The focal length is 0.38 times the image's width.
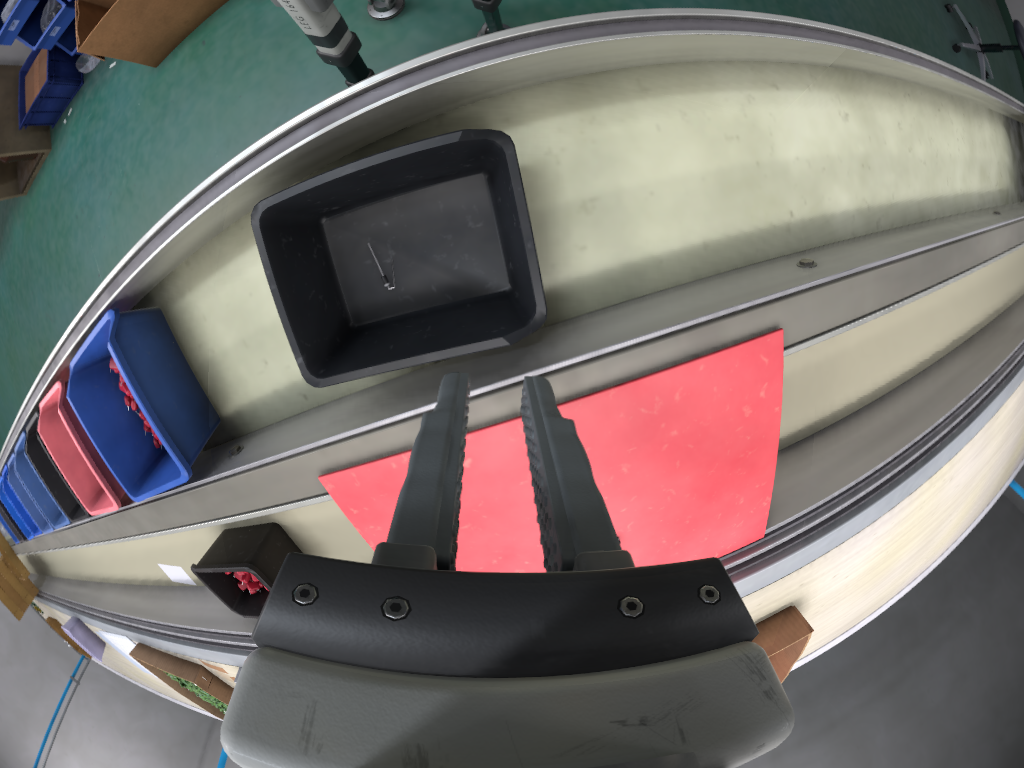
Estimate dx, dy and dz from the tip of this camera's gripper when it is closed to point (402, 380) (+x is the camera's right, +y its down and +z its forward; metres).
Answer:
(-0.076, -0.006, 0.116)

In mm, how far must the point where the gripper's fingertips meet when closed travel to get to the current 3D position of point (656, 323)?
118

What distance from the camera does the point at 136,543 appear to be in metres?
0.424

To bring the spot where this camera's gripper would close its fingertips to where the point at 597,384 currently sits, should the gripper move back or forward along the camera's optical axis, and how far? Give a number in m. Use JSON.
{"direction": "forward", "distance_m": 0.056}

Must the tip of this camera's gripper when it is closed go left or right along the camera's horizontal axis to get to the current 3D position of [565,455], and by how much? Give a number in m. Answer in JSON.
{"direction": "right", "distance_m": 0.023}

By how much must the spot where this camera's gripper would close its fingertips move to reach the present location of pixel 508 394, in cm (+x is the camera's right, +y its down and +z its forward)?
(0.5, 0.3, 5.6)

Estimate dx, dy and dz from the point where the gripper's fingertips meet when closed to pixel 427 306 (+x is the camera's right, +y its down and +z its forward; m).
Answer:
(-0.053, -0.059, 0.100)

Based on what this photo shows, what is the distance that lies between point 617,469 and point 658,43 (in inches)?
10.86

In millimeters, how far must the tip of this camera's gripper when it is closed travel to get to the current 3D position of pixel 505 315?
83

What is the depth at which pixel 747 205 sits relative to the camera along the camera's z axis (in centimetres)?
24.5

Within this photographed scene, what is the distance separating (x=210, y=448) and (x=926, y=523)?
100.3cm

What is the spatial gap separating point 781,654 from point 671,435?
499 millimetres

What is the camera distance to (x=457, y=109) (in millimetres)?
212

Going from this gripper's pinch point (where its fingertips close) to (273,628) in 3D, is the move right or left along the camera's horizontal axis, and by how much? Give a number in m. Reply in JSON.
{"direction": "left", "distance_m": 0.028}

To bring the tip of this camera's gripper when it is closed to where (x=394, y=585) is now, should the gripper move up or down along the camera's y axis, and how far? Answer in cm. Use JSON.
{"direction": "down", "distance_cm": 2.9}

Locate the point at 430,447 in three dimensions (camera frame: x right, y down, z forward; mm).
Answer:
(-23, 18, 108)

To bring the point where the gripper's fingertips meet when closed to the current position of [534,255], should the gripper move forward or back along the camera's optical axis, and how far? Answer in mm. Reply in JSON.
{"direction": "forward", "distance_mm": 45}

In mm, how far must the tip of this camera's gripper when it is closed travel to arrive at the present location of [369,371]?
94

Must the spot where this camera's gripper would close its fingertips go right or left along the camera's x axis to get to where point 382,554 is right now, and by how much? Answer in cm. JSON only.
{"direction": "left", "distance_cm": 1.8}

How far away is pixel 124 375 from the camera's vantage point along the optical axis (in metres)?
0.190
